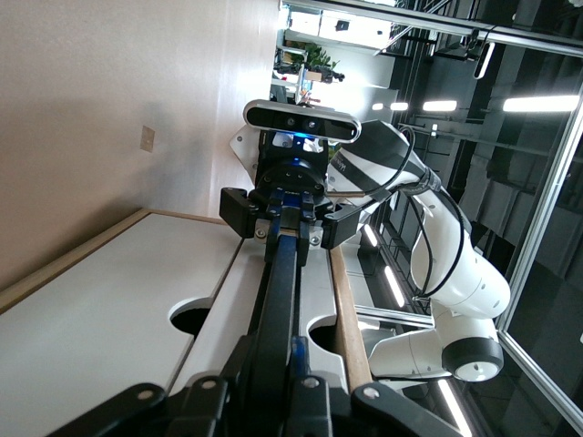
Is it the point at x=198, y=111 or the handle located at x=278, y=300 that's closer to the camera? the handle located at x=278, y=300
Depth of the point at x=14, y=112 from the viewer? ~19.0 centimeters
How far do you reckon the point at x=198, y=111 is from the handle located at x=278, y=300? ~41.5 centimeters
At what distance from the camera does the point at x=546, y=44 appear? ~125.5 centimeters
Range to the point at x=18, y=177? ~20.0 centimeters
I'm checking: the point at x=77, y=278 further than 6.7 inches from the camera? yes
